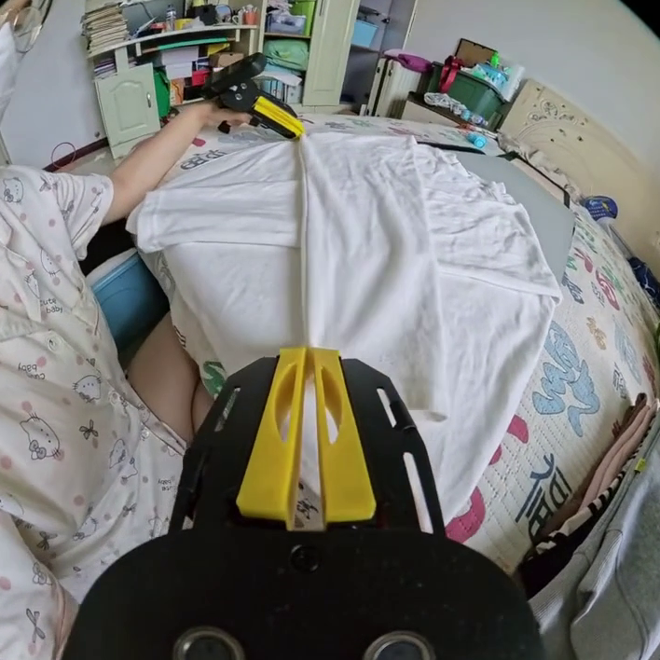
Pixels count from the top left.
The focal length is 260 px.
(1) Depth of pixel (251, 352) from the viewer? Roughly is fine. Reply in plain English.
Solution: 25 centimeters.
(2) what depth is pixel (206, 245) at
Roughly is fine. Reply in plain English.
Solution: The depth is 31 centimeters.
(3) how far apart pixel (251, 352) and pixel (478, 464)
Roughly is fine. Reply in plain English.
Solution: About 25 centimeters, straight-line.
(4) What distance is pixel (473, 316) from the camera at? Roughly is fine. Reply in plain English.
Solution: 32 centimeters from the camera.
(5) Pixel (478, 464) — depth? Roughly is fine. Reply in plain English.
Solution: Roughly 22 centimeters from the viewpoint.
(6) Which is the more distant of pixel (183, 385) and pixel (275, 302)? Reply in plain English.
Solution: Pixel (183, 385), it's more distant.
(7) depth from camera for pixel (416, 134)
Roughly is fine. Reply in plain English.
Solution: The camera is 97 centimeters from pixel (416, 134).
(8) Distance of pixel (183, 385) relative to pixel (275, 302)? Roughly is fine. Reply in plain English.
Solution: It comes to 41 centimeters.
